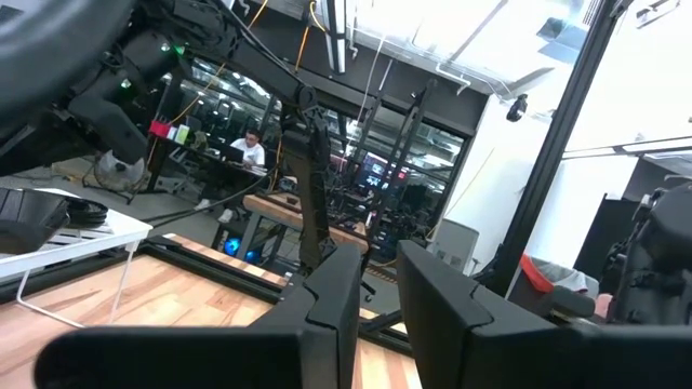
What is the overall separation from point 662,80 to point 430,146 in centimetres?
212.8

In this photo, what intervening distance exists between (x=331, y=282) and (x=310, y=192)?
0.579 metres

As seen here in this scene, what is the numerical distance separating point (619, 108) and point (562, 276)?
218.2 centimetres

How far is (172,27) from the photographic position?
0.383 m

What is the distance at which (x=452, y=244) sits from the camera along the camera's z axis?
11.862 feet

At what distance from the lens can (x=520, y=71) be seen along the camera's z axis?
367.6cm

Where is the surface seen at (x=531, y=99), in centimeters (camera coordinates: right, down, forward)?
(202.7, -108.5, 385.0)

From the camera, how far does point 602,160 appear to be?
11.211ft

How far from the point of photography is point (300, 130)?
57.8 cm

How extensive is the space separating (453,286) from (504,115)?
4.367 m

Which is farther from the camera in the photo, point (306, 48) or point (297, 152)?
point (306, 48)

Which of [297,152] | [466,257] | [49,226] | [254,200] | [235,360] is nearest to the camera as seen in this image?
[235,360]

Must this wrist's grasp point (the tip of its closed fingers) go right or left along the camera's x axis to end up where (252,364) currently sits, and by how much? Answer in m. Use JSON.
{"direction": "left", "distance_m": 0.020}

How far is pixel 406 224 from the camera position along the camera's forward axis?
12.862 feet

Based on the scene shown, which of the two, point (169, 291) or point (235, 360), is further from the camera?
point (169, 291)

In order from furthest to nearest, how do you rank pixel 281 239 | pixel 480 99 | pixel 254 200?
pixel 480 99, pixel 281 239, pixel 254 200

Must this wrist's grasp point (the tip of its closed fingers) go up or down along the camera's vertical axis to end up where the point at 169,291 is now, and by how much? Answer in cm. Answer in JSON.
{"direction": "down", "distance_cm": 14.8}

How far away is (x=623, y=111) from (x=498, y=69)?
48.83 inches

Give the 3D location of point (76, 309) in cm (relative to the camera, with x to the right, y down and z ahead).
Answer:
(-37.5, 15.4, 47.7)

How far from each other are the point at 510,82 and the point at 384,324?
3942 millimetres

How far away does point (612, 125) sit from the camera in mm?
3337

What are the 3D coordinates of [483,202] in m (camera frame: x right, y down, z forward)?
(1.492, 0.052, 3.849)

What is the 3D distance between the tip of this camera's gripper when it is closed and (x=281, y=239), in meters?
2.976

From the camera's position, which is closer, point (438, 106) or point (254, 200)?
point (254, 200)

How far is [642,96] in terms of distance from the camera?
300.7 centimetres

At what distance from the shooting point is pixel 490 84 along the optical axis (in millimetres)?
4068

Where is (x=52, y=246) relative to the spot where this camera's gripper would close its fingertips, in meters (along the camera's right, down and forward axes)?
(-0.280, 0.026, 0.206)
